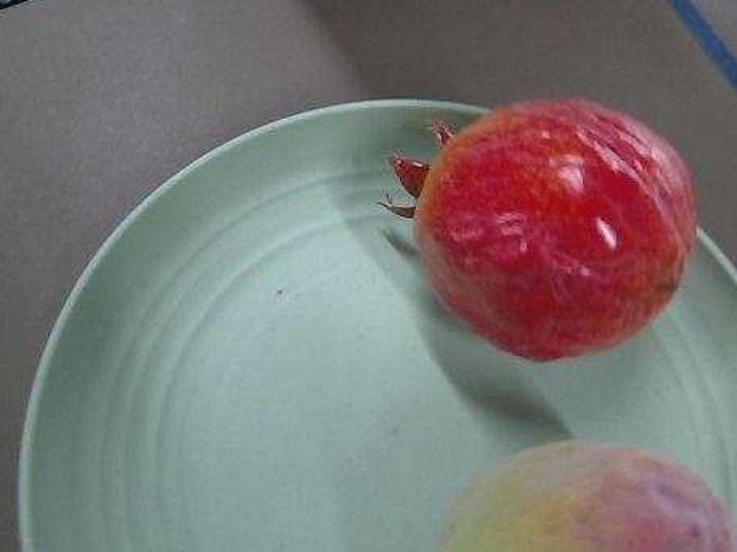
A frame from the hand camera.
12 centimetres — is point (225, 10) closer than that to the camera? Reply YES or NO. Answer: NO
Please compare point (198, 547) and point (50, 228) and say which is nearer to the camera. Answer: point (198, 547)
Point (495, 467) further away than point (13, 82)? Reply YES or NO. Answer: NO
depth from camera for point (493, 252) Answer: ~19.9 centimetres
